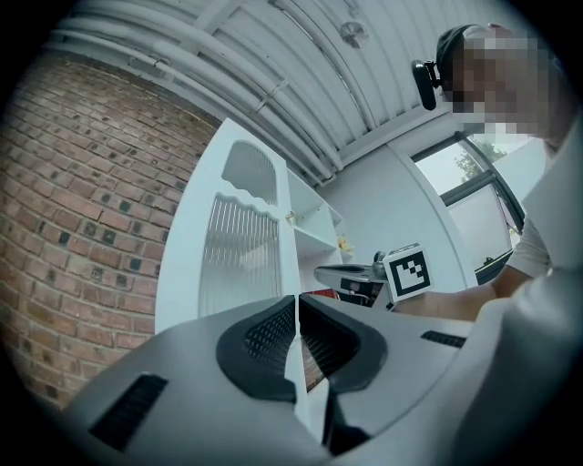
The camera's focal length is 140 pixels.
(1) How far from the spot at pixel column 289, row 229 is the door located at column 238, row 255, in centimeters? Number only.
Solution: 18.4
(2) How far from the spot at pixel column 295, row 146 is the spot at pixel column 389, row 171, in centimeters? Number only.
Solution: 97.7
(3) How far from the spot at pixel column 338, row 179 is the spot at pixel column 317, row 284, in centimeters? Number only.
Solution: 131.4
